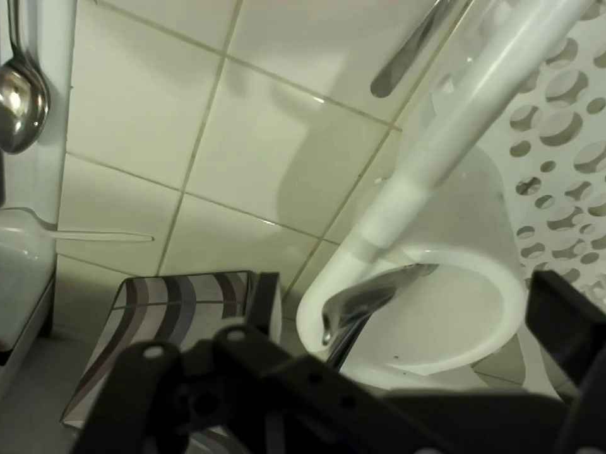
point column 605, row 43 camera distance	23.9 cm
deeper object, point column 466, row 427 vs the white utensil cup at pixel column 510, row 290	the white utensil cup at pixel column 510, row 290
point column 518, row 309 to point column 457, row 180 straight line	8.1 cm
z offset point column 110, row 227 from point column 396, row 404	28.6 cm
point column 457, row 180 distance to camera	27.2 cm
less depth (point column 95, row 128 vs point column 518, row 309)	point column 518, row 309
